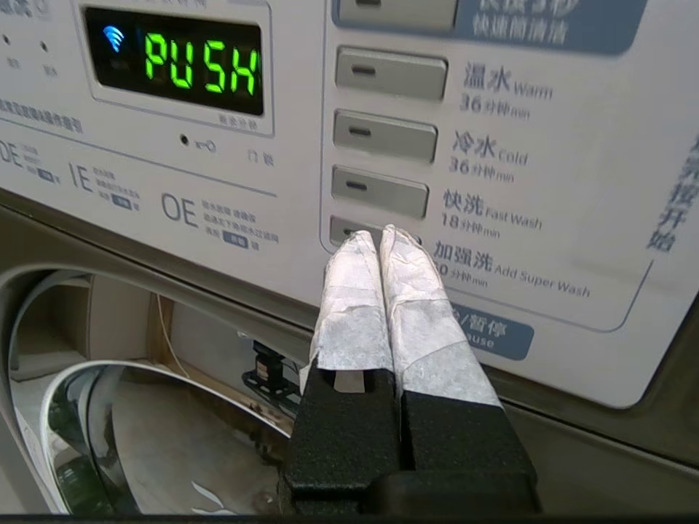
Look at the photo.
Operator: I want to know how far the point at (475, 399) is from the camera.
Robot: 8.3 centimeters
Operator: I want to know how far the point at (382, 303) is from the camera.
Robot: 10.6 centimeters
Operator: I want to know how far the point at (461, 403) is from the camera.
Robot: 8.2 centimeters
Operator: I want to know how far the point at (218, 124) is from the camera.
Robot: 15.9 centimeters
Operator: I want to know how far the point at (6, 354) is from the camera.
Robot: 38.8 centimeters
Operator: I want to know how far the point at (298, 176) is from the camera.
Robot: 15.4 centimeters
